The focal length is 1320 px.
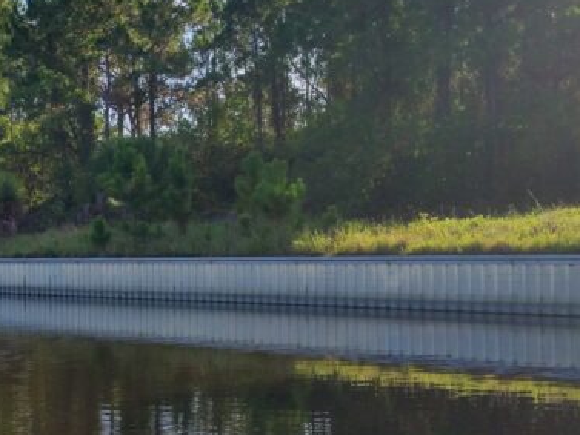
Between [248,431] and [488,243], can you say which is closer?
[248,431]

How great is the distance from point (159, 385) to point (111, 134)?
52387mm

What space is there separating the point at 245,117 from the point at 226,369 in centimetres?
4759

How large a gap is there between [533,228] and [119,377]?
18.2 meters

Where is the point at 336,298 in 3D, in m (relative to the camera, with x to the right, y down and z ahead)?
(1.17, 2.09, 34.06)

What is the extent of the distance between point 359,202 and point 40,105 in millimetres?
22767

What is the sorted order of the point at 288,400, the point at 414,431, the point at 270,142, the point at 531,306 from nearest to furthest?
the point at 414,431 → the point at 288,400 → the point at 531,306 → the point at 270,142

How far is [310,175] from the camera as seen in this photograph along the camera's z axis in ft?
169

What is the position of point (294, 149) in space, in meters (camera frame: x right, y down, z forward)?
(0.17, -2.79, 55.05)

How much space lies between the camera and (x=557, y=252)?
103 ft

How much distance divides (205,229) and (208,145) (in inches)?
683

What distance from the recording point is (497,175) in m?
49.2

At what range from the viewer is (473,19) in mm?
48857

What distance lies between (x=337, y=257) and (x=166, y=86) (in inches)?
1291

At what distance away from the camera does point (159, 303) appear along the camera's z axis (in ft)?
129

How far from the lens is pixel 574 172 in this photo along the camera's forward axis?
49.8 meters

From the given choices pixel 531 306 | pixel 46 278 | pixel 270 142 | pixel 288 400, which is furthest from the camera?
pixel 270 142

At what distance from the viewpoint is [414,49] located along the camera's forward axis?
4950 cm

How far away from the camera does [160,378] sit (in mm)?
18585

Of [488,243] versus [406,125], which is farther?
[406,125]

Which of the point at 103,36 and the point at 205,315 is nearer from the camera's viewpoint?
the point at 205,315

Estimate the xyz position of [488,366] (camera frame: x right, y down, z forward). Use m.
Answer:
(2.90, 2.19, 19.70)

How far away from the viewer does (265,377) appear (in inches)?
732
